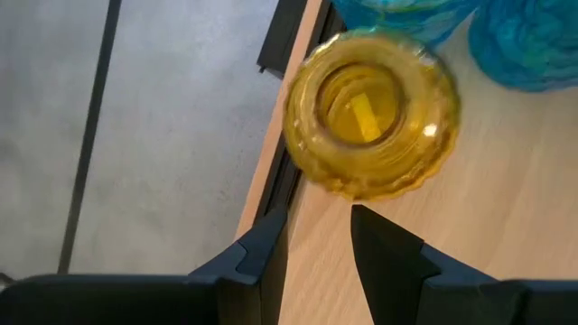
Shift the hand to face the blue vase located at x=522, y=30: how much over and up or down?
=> right: 2.9 inches and up: 2.6 inches
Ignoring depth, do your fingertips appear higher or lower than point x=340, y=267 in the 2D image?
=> higher
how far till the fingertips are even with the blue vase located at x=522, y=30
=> 0.8 inches
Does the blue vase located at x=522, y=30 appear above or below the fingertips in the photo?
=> above
